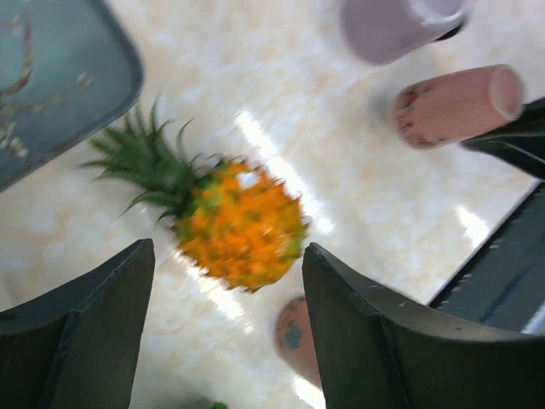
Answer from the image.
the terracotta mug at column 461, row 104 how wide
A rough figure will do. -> 6 cm
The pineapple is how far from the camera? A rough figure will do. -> 27 cm
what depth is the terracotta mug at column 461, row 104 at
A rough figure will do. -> 31 cm
